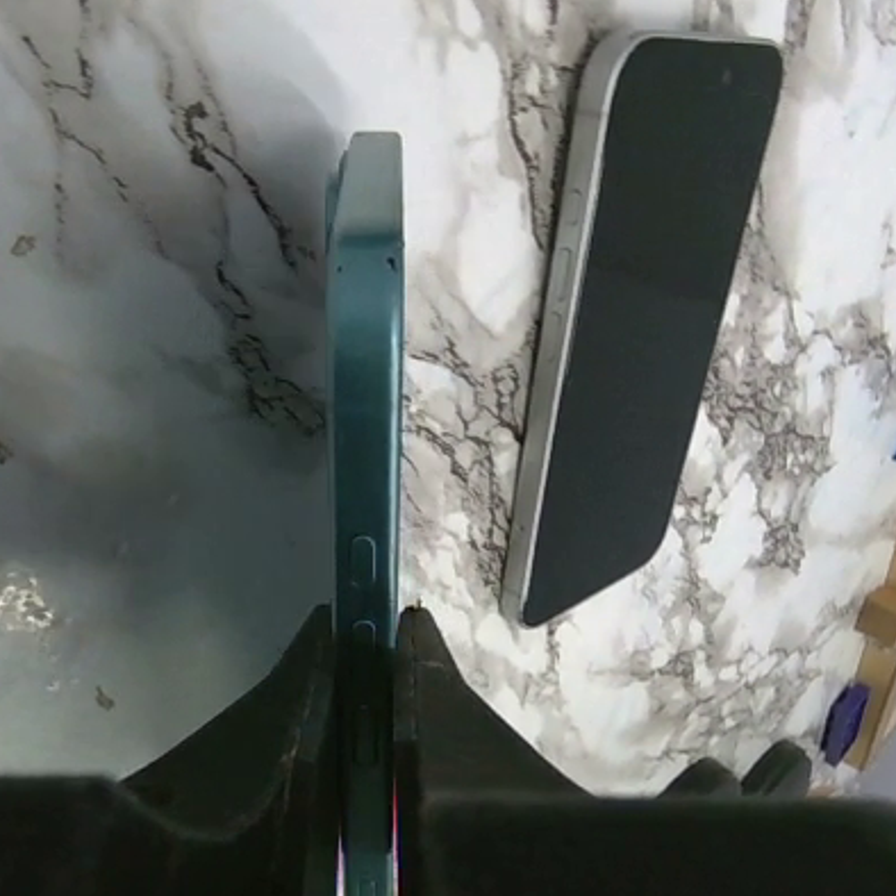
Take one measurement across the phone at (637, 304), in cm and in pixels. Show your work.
Actual size ≈ 14.2 cm
Endpoints: (582, 598), (689, 37)
Size in pixels = √((689 - 582)² + (598 - 37)²) = 571 px
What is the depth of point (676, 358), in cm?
23.5
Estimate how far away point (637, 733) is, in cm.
35.6
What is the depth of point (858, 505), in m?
0.452
